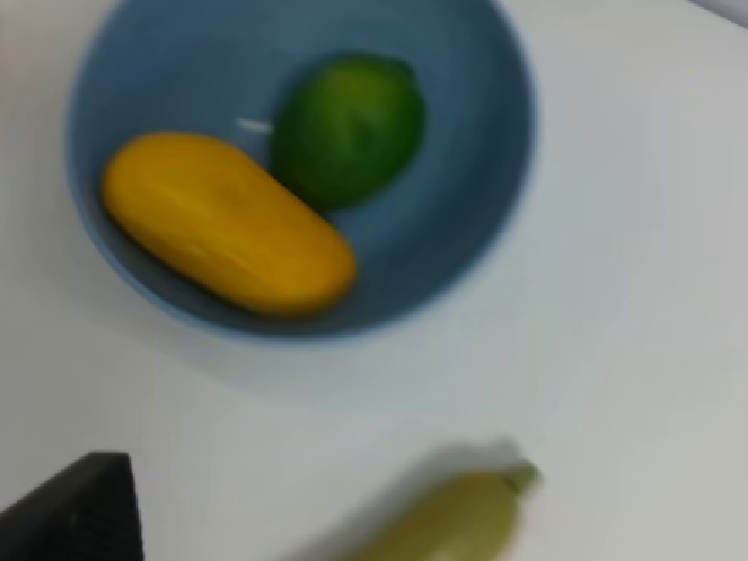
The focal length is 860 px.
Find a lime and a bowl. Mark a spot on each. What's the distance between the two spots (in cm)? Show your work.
Lime: at (351, 127), depth ≈ 38.6 cm
Bowl: at (202, 50), depth ≈ 40.4 cm
Difference across the image ≈ 8.1 cm
Depth difference = 40.4 - 38.6 = 1.8 cm
Straight-line distance = √(difference across the image² + depth difference²) = √(8.1² + 1.8²) = 8.3 cm
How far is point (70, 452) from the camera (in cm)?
42.0
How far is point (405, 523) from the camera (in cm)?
40.1
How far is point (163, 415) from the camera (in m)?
0.425
